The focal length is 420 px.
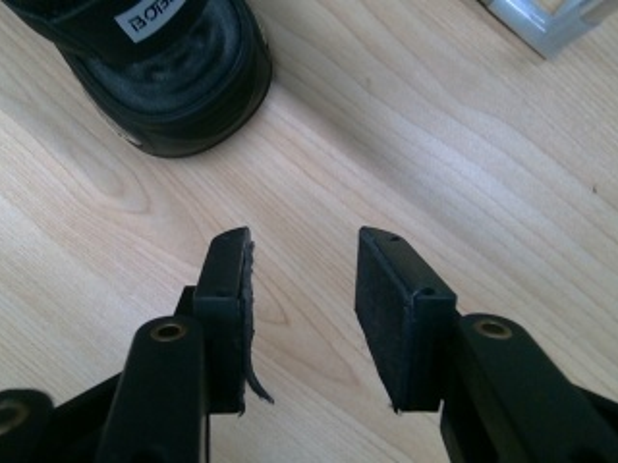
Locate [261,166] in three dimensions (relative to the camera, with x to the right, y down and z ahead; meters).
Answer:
(-0.021, -0.028, 0.179)

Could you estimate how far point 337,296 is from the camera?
7.16 inches

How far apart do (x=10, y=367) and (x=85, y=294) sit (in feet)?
0.148

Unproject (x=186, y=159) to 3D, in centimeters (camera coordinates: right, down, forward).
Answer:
(-5.3, -3.1, 17.5)

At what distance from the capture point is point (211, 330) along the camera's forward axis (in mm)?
73

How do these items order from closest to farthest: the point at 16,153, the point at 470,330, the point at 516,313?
1. the point at 470,330
2. the point at 16,153
3. the point at 516,313

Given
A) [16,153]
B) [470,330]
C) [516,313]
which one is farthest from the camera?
[516,313]

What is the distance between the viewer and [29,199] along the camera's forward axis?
0.551 feet

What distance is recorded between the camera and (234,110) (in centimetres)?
15.4

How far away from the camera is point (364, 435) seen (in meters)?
0.183

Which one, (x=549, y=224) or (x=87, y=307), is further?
(x=549, y=224)

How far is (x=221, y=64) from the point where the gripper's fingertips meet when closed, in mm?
78

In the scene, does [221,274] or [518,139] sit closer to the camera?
[221,274]

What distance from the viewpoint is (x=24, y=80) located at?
0.168 metres

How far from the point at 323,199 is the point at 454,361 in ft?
0.381

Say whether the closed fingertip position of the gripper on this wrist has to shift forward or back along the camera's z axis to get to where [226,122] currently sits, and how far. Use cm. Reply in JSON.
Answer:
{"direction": "forward", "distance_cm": 4.2}

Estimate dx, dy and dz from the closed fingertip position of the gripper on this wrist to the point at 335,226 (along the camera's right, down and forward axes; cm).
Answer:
(1.3, -0.9, 6.9)

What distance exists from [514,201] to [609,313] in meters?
0.064

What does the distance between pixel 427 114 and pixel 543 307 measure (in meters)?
0.098

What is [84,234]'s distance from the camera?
170 mm

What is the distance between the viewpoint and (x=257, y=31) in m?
0.154

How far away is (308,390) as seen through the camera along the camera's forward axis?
0.180 m

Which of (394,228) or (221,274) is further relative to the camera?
(394,228)

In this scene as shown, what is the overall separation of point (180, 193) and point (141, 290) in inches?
1.75

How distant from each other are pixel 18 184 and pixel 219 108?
0.096m

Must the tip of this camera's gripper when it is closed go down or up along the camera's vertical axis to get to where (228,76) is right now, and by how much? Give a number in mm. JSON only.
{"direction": "up", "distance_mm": 61}

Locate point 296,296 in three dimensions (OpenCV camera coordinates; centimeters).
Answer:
(-0.6, 2.8, 18.0)
